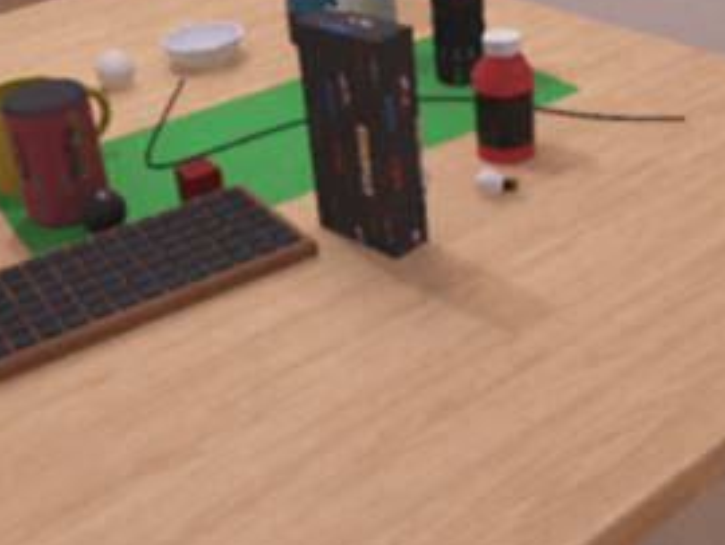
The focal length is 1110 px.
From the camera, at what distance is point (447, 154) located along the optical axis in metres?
0.981

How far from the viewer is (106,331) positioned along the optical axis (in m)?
0.777

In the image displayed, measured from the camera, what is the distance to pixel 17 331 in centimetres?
77.1

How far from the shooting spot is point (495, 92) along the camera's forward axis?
918mm

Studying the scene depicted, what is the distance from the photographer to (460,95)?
1.085 meters

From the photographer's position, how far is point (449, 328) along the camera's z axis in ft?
2.492

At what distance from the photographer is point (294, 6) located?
121.6 cm

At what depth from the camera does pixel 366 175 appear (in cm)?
81.8

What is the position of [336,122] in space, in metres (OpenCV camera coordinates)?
(-0.019, -0.111, 0.815)

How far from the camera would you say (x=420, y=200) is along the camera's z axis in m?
0.834
